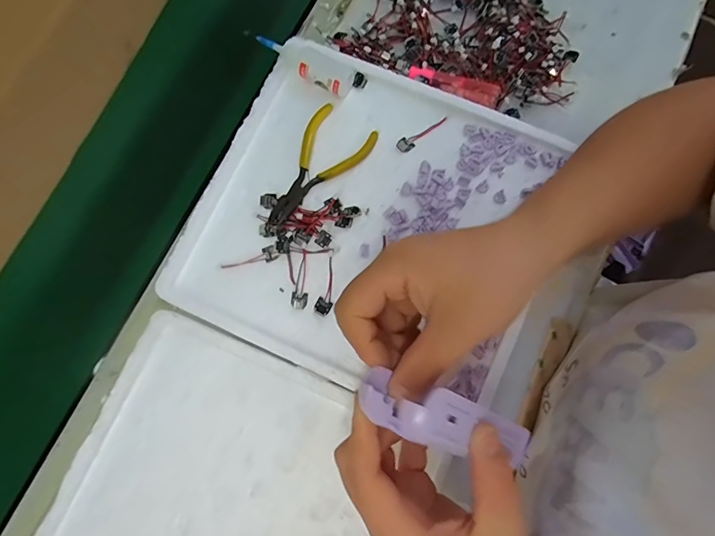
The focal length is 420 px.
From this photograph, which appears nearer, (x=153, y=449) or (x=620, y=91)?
(x=153, y=449)

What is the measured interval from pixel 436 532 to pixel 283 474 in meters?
0.149

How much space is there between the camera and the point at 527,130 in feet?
1.127

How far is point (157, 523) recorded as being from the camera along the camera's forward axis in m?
0.313

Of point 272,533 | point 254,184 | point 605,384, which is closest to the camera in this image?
point 605,384

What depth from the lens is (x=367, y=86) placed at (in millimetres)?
365

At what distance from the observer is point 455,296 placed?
0.213 m

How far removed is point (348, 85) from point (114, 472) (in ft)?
1.169

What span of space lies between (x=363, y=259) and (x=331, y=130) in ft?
0.382

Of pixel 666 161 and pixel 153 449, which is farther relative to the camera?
pixel 153 449

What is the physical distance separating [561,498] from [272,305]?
0.759 ft

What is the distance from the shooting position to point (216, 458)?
322mm

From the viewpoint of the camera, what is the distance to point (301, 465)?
313 millimetres

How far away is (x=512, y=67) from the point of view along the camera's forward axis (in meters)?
0.371

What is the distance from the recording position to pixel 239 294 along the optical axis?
33.9 centimetres

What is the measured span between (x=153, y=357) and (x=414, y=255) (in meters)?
0.234

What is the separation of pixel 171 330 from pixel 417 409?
22.7 centimetres

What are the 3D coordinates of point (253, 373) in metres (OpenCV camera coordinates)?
(-0.080, 0.081, 0.324)

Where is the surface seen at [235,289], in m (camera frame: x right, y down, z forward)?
(-0.097, 0.017, 0.340)

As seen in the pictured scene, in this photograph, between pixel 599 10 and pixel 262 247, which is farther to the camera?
pixel 599 10

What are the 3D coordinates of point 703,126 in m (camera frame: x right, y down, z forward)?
(0.208, -0.086, 0.250)

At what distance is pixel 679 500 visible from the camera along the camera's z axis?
189 millimetres

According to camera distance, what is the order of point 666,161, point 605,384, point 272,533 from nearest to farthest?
point 605,384 → point 666,161 → point 272,533
